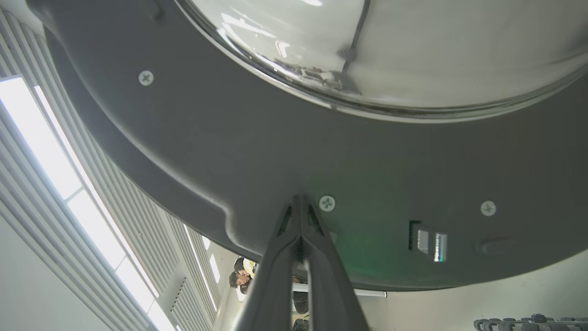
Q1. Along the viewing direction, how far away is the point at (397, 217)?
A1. 101 millimeters

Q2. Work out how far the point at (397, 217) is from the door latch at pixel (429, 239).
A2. 19 millimeters

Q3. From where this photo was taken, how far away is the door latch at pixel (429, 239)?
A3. 103 millimeters

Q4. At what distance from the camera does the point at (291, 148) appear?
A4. 105 millimeters

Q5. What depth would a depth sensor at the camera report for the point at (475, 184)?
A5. 104 millimeters

